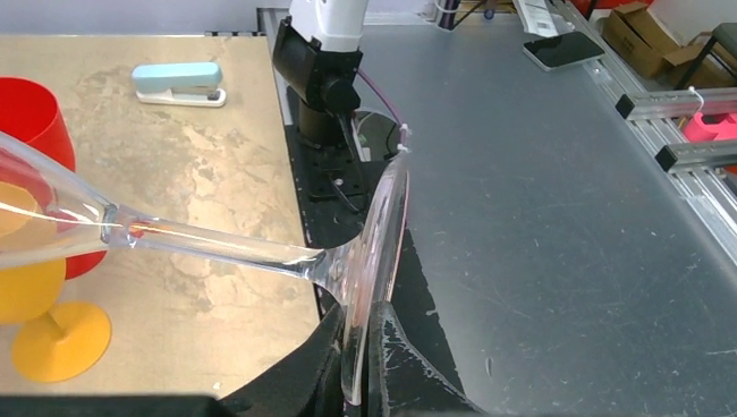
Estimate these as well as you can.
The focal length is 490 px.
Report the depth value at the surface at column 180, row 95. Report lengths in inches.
24.7 inches.
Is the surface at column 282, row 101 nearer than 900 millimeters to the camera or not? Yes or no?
Yes.
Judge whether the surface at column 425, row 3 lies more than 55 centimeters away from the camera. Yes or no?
Yes.
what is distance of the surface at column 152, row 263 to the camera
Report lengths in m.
0.483 meters.
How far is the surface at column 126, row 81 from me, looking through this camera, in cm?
64.9 centimeters.
